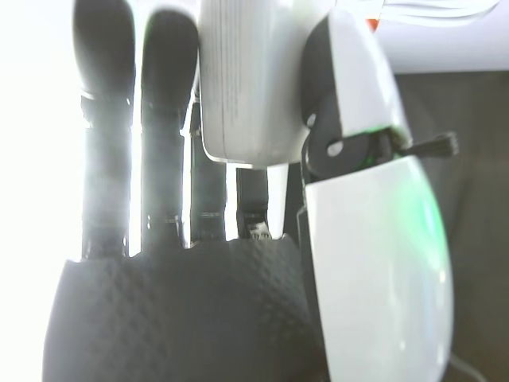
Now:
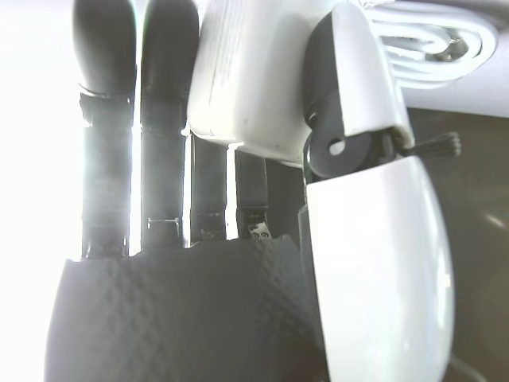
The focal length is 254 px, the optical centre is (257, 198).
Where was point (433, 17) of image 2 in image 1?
out of view
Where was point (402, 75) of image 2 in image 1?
[429, 15]
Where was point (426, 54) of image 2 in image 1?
out of view
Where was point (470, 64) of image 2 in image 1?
out of view
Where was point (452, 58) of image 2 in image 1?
out of view
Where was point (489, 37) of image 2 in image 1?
out of view
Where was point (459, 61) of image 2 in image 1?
out of view
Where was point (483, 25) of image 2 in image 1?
out of view
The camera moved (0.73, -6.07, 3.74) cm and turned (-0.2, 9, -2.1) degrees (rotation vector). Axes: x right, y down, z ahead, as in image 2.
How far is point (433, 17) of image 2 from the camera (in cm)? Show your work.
In image 1: out of view, so can't triangulate
Depth: about 15.4 cm
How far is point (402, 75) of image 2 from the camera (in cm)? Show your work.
In image 1: (429, 15)
Lens distortion: too large to triangulate
Depth: about 20.4 cm
